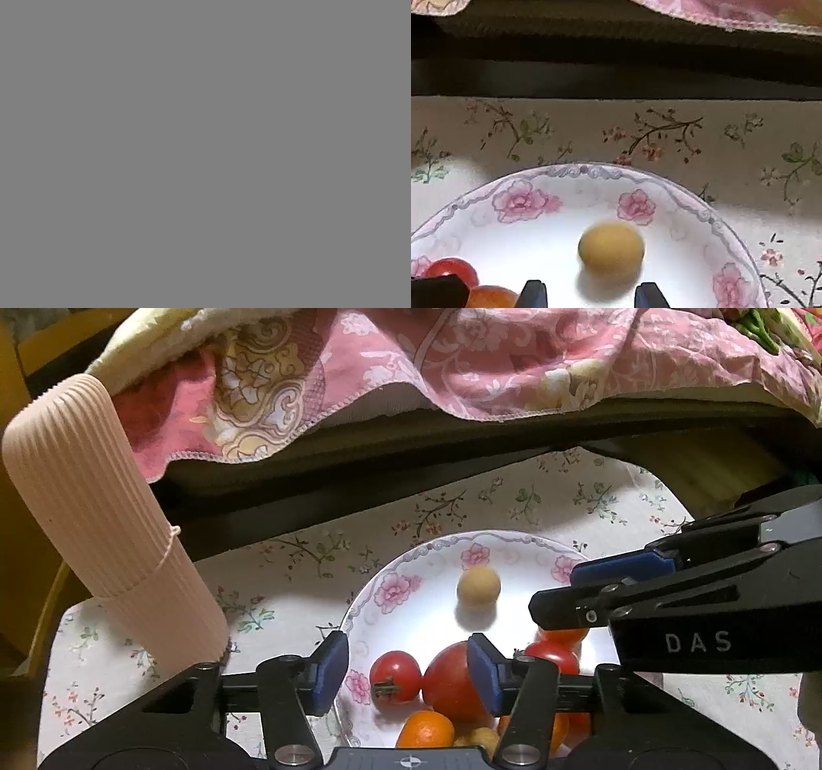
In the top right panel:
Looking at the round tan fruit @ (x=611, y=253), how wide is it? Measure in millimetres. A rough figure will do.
I'd say 28mm.
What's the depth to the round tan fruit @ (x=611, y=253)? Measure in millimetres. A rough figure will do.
About 205mm.
